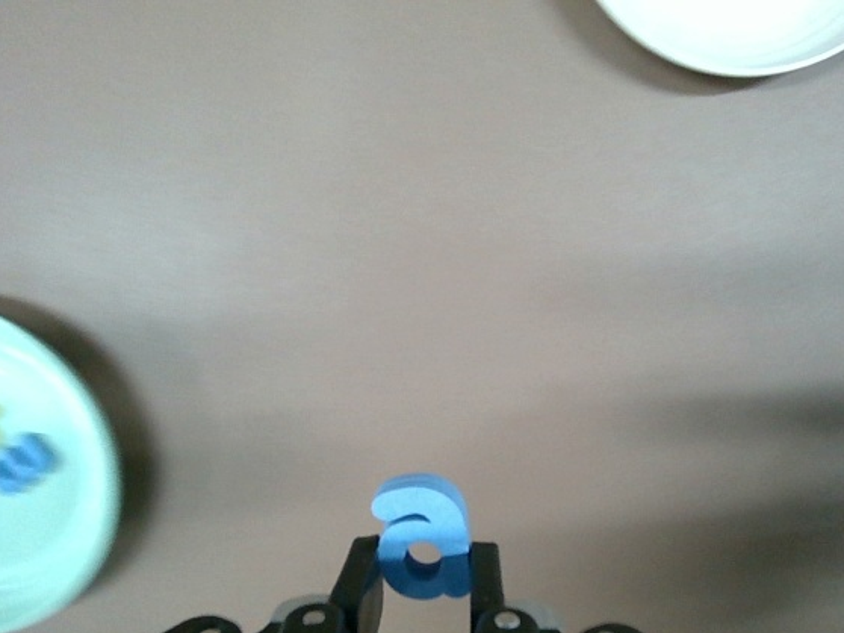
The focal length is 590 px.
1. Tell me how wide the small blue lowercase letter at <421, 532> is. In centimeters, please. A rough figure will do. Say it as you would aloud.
two centimetres
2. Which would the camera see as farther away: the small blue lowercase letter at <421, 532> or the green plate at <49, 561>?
the green plate
